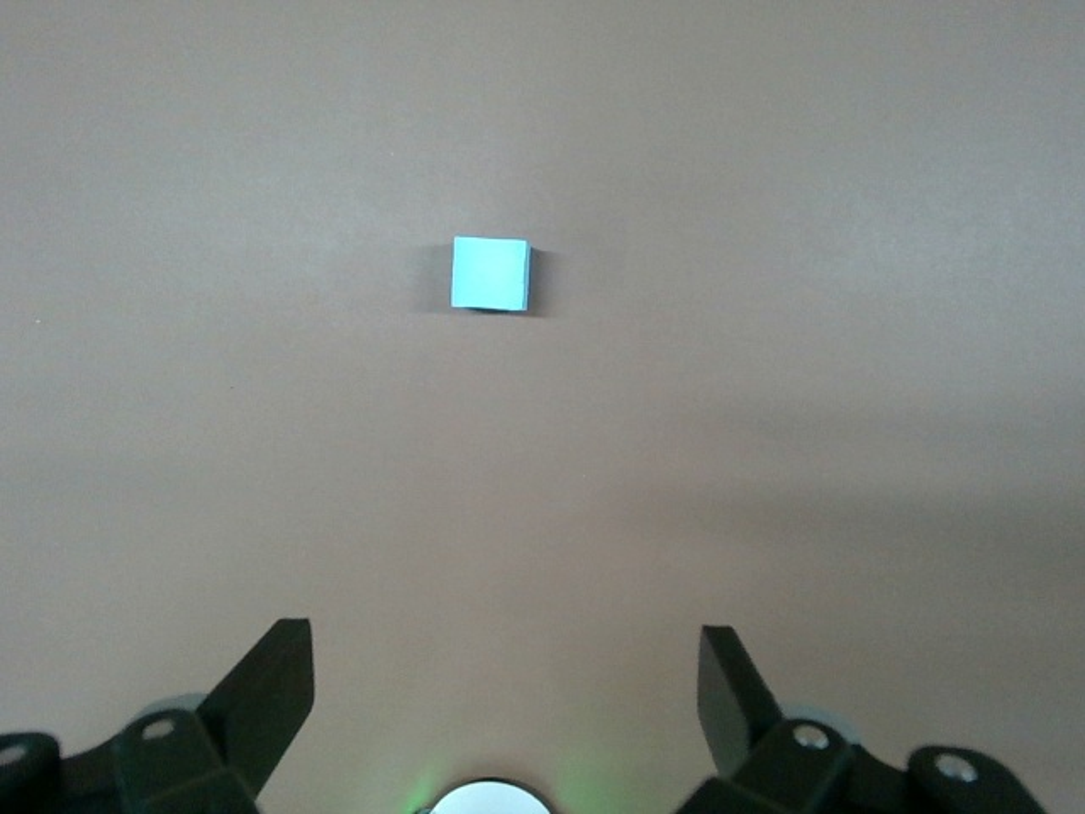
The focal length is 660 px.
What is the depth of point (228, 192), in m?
0.603
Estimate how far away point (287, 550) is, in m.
0.654
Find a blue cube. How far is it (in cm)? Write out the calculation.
Location: (494, 277)
Edge pixels: (452, 272), (531, 277)
Size in pixels = sqrt((531 - 452)^2 + (277 - 272)^2) = 79 px
Real size ≈ 6.6 cm
Depth = focal length * real size / size in pixels = 660 * 6.6 / 79 = 55.1 cm
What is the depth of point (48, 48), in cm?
58.9
